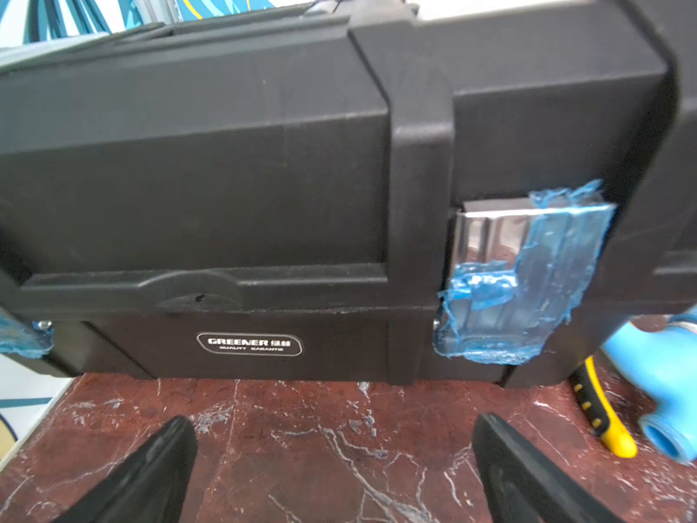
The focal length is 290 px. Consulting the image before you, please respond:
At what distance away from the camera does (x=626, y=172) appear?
0.289 ft

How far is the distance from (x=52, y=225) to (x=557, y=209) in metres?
0.183

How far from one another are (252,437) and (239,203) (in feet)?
0.491

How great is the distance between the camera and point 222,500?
0.528 ft

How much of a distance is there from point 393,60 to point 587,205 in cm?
7.0

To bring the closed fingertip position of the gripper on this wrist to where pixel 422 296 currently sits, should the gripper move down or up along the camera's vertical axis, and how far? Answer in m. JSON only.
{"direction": "up", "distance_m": 0.038}

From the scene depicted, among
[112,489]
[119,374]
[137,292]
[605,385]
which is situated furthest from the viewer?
[119,374]

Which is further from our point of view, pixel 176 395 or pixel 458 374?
pixel 176 395

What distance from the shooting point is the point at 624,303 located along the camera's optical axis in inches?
4.34

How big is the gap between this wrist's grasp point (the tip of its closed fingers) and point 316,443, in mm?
100

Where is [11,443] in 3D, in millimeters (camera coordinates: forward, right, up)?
(196, -242, -122)

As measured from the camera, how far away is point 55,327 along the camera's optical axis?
158 millimetres

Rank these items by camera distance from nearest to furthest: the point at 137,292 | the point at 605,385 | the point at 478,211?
1. the point at 478,211
2. the point at 137,292
3. the point at 605,385

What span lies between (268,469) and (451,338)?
131mm

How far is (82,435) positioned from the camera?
0.189m

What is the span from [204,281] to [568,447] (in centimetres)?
20.8

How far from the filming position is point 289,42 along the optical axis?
3.73 inches

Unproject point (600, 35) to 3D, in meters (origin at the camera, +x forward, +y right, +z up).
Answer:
(0.081, 0.066, 0.056)

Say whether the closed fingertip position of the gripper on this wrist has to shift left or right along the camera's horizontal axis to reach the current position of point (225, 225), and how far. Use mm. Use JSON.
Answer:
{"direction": "left", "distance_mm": 40}

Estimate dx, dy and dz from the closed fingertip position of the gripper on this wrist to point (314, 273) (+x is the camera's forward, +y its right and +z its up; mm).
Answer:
(18, -8, 46)

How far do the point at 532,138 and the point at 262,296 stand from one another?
105mm

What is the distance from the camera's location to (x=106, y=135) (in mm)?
91

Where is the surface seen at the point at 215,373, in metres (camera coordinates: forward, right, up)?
(0.199, -0.093, -0.073)

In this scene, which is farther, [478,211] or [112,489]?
[478,211]

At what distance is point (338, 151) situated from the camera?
0.286 ft

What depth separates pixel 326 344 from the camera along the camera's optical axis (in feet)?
0.514

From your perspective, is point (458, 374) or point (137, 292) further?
point (458, 374)
